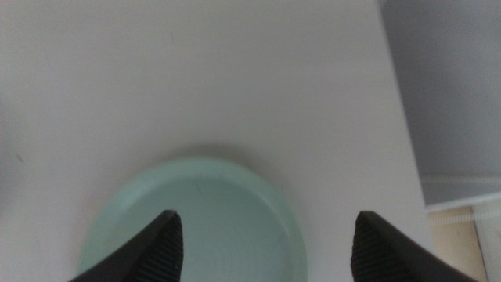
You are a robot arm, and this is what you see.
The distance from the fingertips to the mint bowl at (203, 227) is 19.9 centimeters.
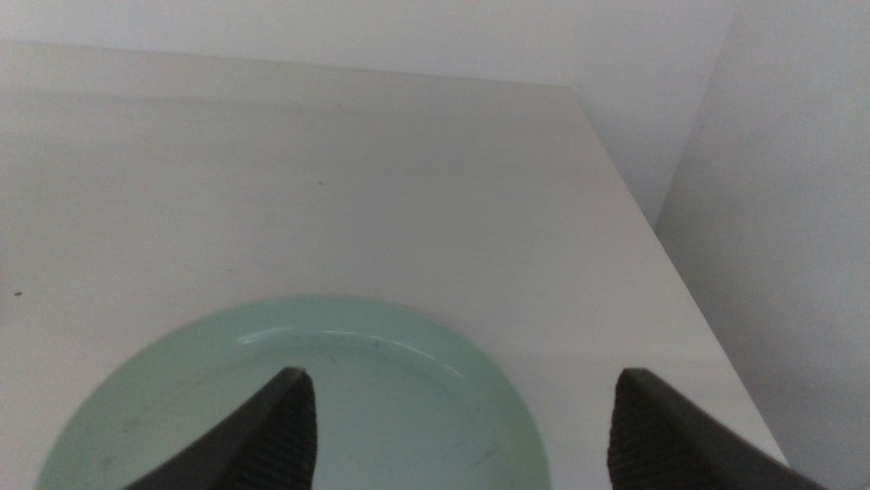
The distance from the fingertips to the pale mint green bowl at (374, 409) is 15.9 centimeters.
